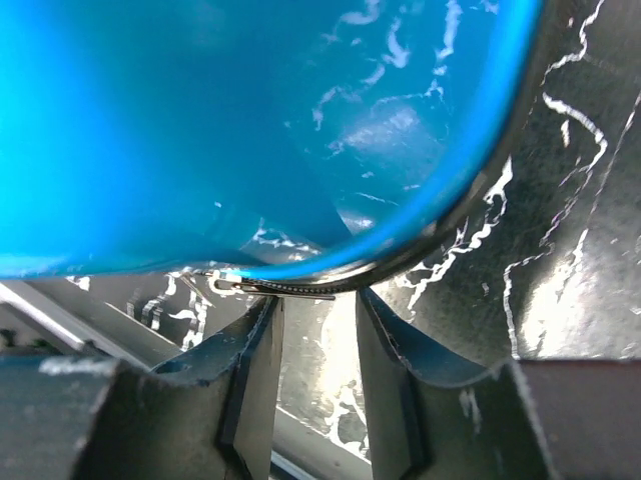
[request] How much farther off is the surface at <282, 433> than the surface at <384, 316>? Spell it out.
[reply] Fourteen centimetres.
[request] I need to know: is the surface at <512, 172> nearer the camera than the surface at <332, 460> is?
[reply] Yes.
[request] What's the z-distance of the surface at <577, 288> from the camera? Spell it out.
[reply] Eighteen centimetres.
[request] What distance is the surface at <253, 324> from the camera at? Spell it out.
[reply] Ten centimetres.
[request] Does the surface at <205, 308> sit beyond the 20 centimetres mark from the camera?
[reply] Yes.
